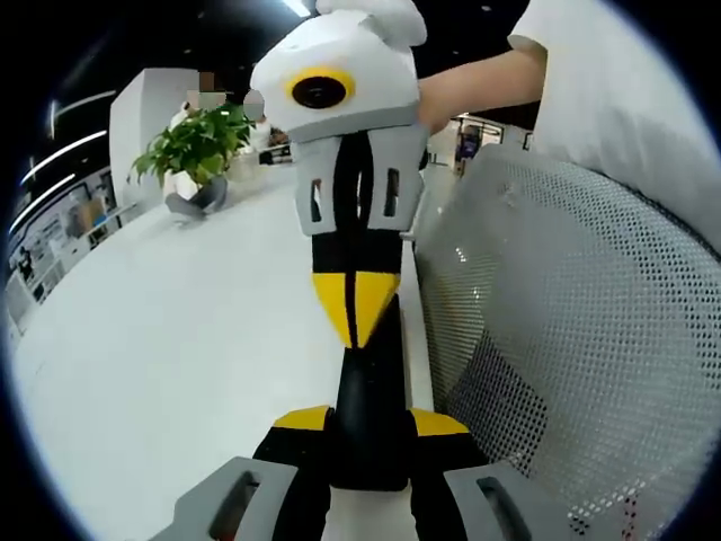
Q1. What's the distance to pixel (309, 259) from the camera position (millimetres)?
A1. 274 millimetres

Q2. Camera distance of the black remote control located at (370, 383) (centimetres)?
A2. 12.0 centimetres

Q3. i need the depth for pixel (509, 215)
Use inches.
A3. 6.8 inches

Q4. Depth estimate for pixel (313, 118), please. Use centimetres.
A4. 9.6 centimetres

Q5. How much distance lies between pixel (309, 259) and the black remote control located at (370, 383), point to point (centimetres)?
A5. 19.1 centimetres

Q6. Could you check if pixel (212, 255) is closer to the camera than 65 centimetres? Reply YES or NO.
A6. YES

